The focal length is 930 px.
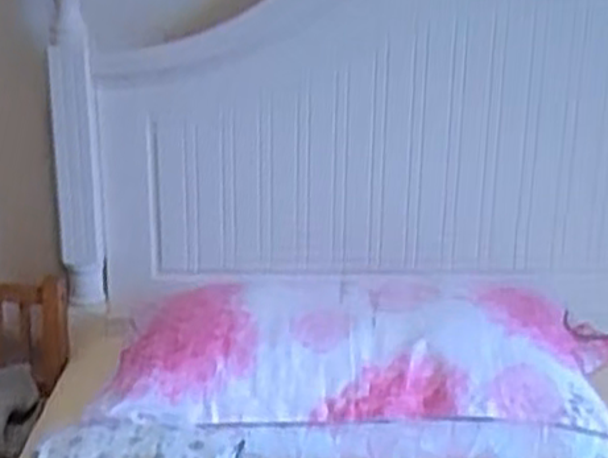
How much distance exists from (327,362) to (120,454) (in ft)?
1.069

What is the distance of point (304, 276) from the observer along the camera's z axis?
1624 millimetres

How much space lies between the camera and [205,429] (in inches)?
48.55

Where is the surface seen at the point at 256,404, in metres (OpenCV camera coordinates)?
(-0.065, 0.239, 1.264)

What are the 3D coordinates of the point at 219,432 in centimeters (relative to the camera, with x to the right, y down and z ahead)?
(-11.2, 27.1, 123.3)

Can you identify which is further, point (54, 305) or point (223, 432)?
point (54, 305)

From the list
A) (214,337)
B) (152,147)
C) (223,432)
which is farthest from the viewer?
(152,147)

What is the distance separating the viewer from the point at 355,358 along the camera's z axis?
1.337 m

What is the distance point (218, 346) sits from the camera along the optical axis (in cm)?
135.0

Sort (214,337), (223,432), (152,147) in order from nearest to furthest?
(223,432), (214,337), (152,147)

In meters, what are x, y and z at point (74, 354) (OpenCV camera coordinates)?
(-0.404, 0.221, 1.626)

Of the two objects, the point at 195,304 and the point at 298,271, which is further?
the point at 298,271

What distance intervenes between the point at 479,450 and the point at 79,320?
0.757m

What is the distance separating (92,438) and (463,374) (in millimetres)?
512

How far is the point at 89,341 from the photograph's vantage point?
1.628 metres

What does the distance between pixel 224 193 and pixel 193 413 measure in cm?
48.7

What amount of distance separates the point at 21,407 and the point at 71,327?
0.164 m

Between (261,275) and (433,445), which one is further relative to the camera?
(261,275)

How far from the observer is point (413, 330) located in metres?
1.362

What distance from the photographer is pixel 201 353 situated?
130.8 centimetres

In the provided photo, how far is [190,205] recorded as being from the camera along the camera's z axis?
1.657 m

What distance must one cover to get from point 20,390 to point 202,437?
0.559 m

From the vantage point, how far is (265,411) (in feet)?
4.156
